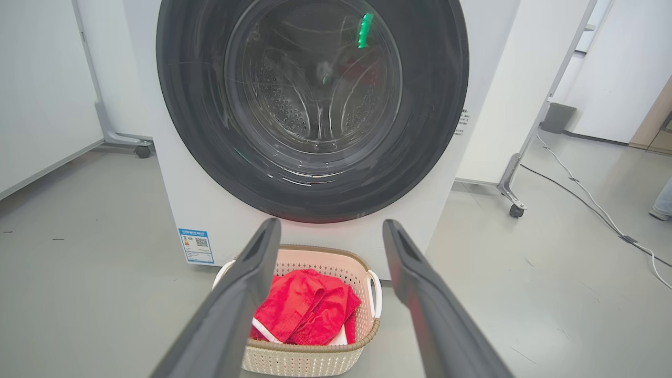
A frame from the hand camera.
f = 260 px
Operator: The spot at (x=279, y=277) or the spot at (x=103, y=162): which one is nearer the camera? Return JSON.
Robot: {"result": "spot at (x=279, y=277)"}
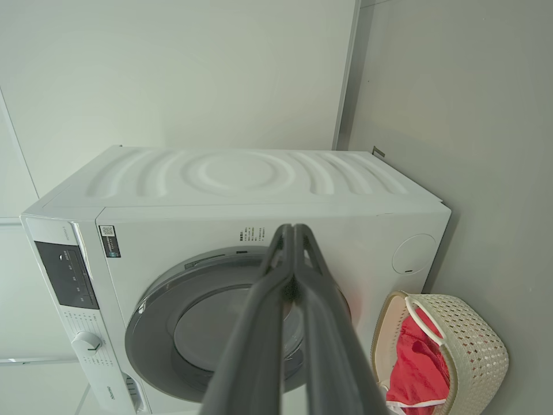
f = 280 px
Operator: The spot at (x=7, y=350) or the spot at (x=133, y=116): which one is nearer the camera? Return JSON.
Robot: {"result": "spot at (x=133, y=116)"}
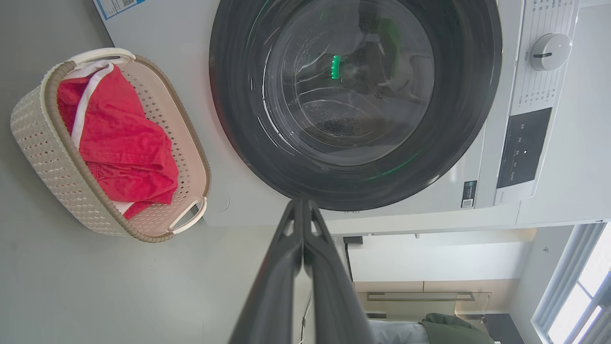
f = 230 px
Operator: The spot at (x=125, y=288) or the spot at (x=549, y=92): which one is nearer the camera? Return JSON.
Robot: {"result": "spot at (x=549, y=92)"}
